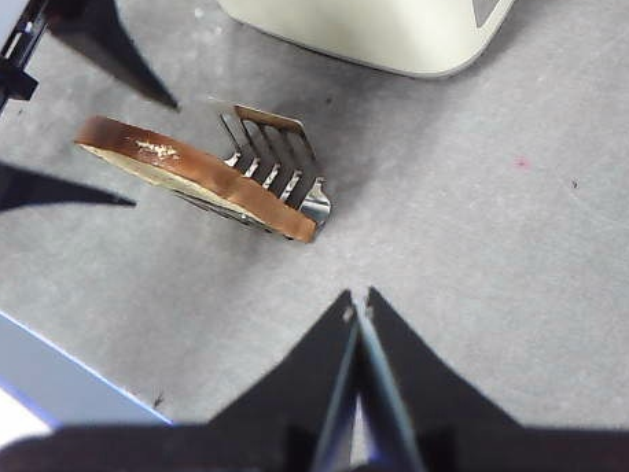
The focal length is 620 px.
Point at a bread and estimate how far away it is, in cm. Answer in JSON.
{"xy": [164, 161], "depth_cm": 32.5}
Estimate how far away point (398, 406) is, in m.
0.084
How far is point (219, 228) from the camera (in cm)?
46.7
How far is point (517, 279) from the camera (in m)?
0.390
